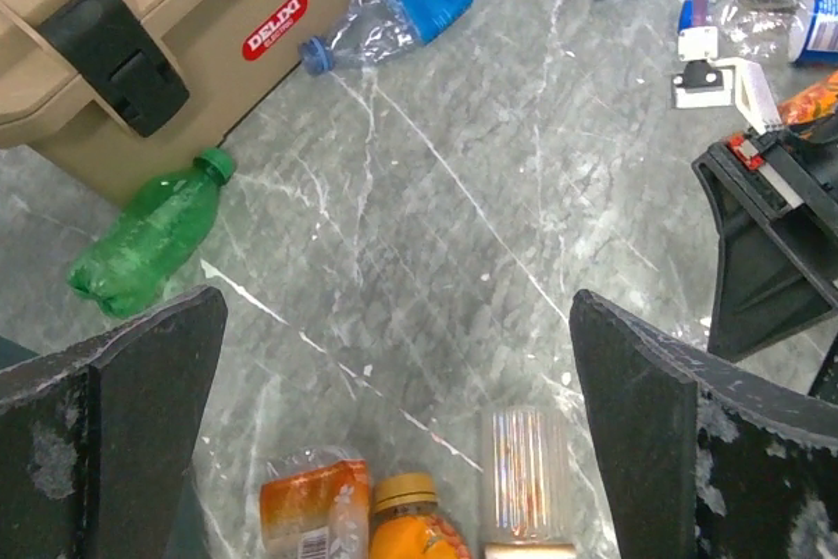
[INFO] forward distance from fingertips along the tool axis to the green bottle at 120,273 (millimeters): 173
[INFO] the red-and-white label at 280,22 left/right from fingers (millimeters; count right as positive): -119
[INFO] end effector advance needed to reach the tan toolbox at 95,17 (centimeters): 24.6
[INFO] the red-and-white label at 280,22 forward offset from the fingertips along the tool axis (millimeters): 384
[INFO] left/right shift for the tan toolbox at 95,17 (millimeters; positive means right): -194
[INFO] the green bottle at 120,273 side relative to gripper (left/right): left
